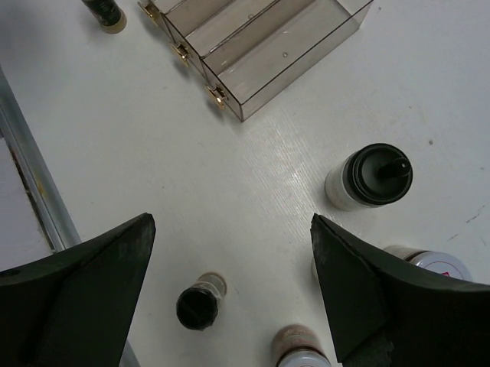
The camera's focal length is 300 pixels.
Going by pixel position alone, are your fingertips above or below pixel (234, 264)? In the photo, the fingertips are above pixel (234, 264).
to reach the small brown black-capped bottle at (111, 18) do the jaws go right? No.
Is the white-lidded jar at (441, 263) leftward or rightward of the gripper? Right, as far as I can tell.
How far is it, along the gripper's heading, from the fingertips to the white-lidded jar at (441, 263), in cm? Roughly 4.6 cm ahead of the tips.
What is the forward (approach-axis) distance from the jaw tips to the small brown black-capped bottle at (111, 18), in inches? 14.7 in or so.
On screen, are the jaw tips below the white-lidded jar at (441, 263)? No.
